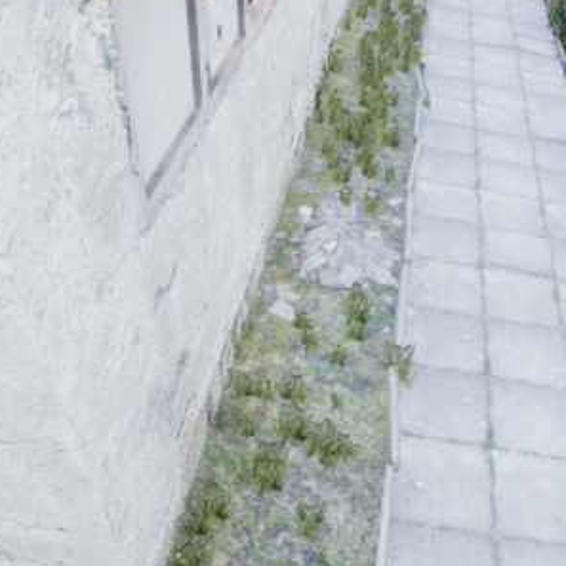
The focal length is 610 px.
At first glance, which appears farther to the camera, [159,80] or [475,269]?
[159,80]

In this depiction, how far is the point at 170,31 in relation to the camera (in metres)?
12.9

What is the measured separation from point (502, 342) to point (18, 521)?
5.40 meters

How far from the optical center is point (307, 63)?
9.51 meters

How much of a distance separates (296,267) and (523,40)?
985 centimetres

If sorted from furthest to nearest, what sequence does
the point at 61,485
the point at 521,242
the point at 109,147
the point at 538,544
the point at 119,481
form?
the point at 521,242
the point at 538,544
the point at 119,481
the point at 61,485
the point at 109,147

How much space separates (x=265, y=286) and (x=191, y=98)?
3.27 m

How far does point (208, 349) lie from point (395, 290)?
9.94ft

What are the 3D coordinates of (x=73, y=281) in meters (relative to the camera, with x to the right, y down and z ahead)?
(-0.88, 0.02, 2.82)

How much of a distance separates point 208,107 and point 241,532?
3351 millimetres

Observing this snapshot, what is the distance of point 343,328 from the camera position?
22.6 feet

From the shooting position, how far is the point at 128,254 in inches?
134

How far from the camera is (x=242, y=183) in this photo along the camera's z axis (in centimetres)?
607

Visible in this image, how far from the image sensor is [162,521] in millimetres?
4618

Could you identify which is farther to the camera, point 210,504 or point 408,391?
point 408,391

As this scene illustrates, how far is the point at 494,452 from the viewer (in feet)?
18.9

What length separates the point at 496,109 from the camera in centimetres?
1179

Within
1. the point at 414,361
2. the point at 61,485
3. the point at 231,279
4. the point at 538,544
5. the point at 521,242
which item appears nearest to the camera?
the point at 61,485

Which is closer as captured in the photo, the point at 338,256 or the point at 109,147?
the point at 109,147

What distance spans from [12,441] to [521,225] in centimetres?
773

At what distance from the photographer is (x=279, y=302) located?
7368 millimetres

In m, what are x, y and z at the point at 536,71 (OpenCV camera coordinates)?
(5.39, -4.33, 13.32)

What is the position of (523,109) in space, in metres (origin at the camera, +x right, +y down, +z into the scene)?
(4.59, -3.19, 11.89)
